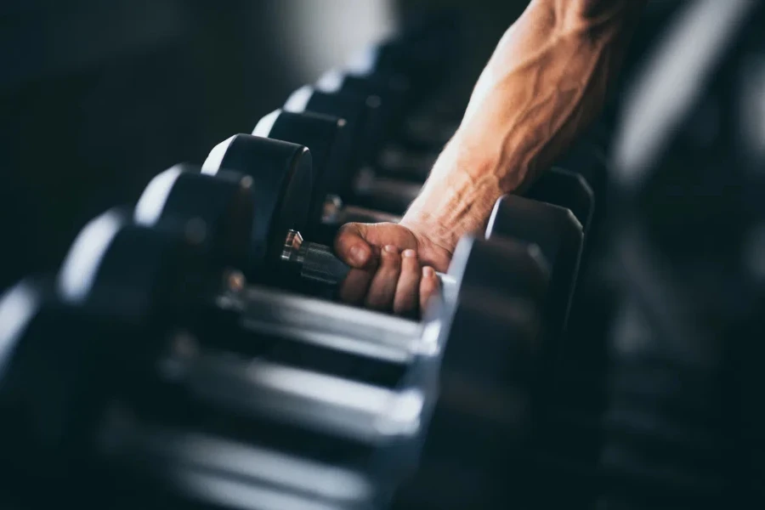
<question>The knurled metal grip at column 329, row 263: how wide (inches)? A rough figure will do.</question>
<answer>1 inch</answer>
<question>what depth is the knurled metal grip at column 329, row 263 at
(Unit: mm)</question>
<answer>1077 millimeters</answer>
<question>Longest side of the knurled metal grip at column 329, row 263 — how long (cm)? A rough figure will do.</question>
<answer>15 centimeters</answer>
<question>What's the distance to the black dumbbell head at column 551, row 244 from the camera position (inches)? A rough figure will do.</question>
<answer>39 inches</answer>
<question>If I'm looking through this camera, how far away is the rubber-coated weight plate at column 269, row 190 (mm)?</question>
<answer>1013 millimeters</answer>
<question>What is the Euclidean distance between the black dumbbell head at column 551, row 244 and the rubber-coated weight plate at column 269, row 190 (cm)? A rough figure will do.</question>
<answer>22 centimeters</answer>
